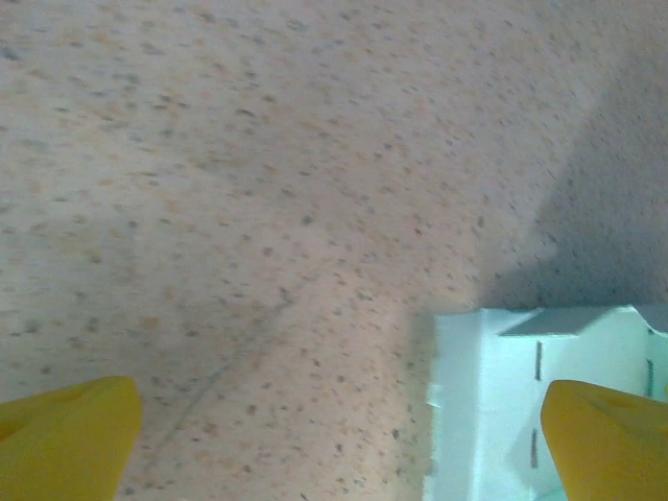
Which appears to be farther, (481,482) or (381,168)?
(481,482)

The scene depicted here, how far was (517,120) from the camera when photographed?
21.3 centimetres

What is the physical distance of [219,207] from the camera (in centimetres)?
13.2

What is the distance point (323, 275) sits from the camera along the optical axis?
15.1 cm

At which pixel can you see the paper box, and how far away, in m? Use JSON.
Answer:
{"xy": [501, 398], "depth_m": 0.198}

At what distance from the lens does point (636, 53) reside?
28.4 cm

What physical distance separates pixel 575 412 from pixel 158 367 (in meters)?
0.110

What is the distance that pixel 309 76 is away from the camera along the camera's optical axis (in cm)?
14.9

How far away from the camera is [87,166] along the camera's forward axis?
11.2 centimetres

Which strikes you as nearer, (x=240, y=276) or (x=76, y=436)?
(x=76, y=436)

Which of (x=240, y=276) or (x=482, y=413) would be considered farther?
(x=482, y=413)

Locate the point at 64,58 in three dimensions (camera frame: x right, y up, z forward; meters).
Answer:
(-0.073, 0.052, 0.109)

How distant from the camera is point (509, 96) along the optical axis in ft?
0.690

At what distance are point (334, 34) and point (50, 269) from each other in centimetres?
12.5

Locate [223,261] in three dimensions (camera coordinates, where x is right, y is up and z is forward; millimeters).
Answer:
(-36, -4, 132)

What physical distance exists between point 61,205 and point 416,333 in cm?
13.7

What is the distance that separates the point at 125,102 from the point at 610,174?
0.284m

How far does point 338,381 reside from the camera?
6.10 inches
